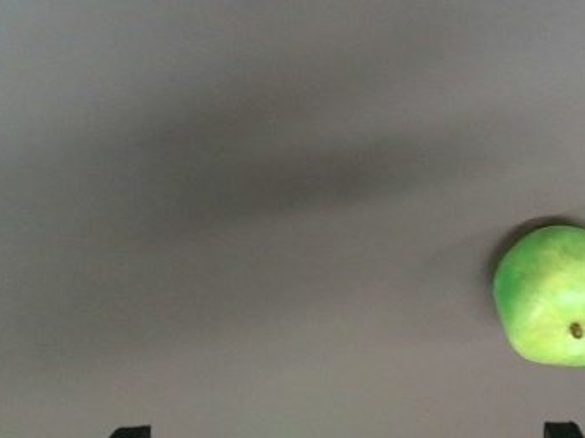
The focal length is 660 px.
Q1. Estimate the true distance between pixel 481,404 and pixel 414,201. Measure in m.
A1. ~0.183 m

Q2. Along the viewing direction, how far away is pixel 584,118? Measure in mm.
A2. ~348 mm

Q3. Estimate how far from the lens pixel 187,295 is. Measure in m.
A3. ~0.440 m

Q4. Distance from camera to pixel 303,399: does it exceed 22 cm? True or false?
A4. true

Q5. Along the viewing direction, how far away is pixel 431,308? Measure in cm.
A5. ~43.0 cm

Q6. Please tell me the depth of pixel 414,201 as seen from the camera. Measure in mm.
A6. ~387 mm

